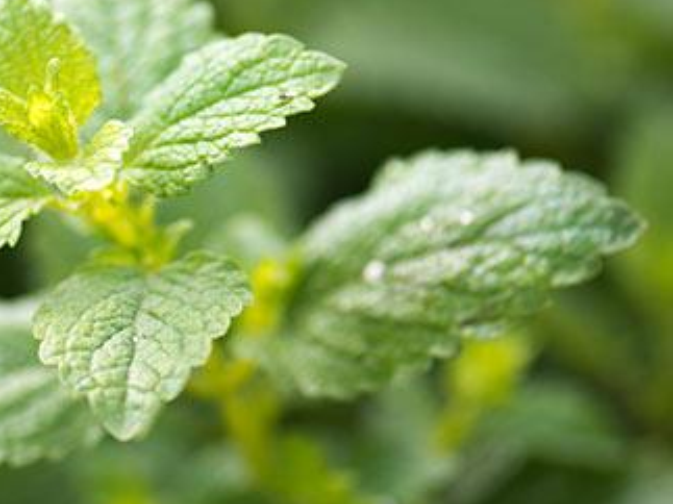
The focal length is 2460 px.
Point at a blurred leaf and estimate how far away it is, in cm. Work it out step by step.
Location: (438, 265)
Opposite edges: (267, 348), (601, 186)
Size in pixels = √((601 - 267)² + (348 - 186)²) = 371 px
True size ≈ 4.8 cm
Distance = focal length × true size / size in pixels = 2460 × 4.8 / 371 = 31.8 cm
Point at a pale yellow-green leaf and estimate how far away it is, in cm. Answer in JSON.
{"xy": [36, 71], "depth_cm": 30.8}
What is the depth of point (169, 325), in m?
0.291
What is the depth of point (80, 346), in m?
0.289
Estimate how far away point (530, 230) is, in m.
0.310
